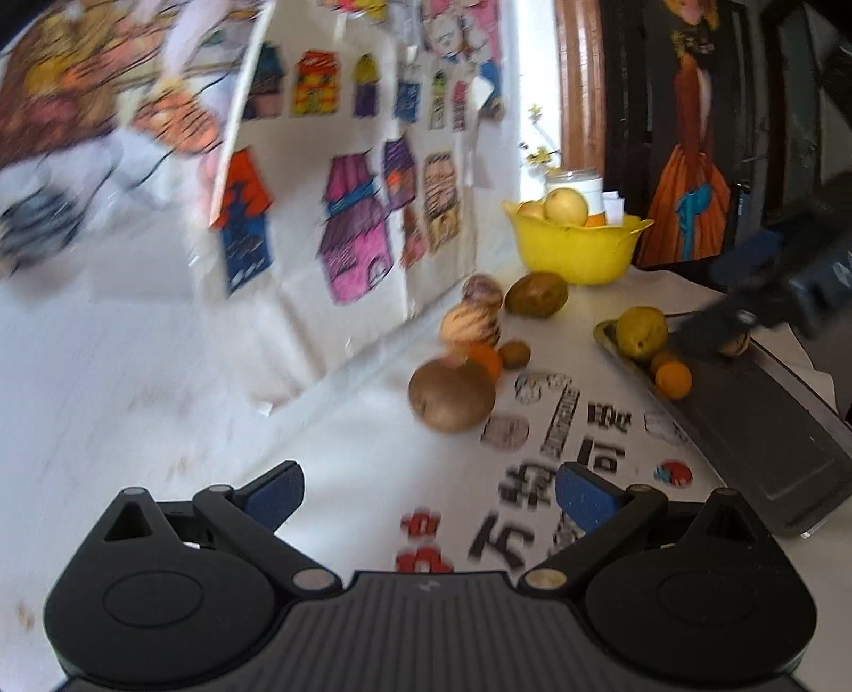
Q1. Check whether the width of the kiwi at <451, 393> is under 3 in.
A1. Yes

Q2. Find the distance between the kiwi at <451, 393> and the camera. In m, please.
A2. 0.26

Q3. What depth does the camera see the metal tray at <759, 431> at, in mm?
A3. 249

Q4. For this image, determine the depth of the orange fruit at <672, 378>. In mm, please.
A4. 286

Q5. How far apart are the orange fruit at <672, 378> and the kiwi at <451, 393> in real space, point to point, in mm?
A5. 191

